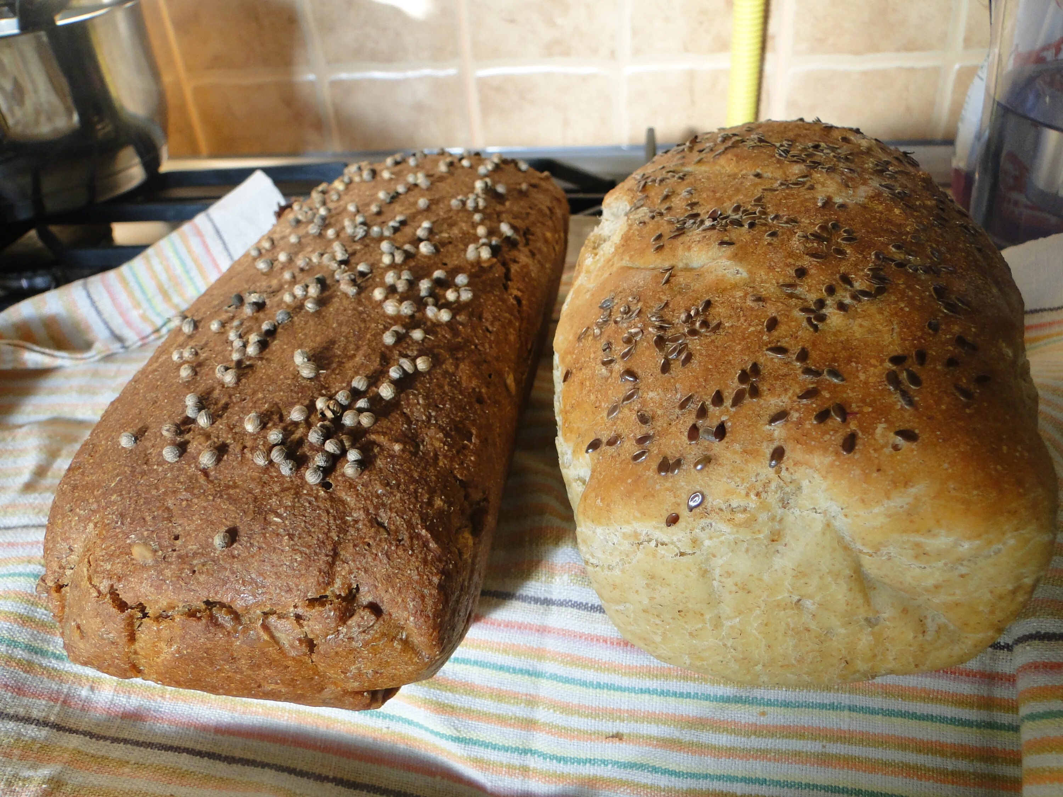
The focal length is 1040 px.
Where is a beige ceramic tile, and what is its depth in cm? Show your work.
Position in the image: (869, 99)
Edge pixels: (789, 94), (933, 104)
Span in pixels = √((933 − 789)² + (104 − 94)²) = 144 px
Physical span ≈ 9.5 cm
Distance = focal length × physical span / span in pixels = 1040 × 9.5 / 144 = 68.6 cm
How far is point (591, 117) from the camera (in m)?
0.73
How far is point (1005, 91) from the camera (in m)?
0.53
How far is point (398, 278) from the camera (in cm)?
47.9
